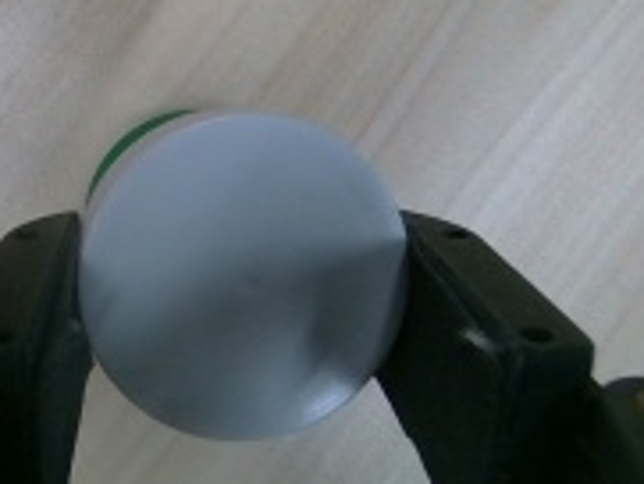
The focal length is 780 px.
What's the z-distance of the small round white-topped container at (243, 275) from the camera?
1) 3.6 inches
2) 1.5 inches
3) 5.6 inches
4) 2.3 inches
1
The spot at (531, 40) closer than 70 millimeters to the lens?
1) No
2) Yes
1
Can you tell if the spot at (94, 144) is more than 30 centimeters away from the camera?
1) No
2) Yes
1
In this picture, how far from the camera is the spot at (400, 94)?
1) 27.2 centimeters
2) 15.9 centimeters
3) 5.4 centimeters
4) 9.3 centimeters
2
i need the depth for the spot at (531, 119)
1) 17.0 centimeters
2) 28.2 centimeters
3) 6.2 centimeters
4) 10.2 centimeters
1
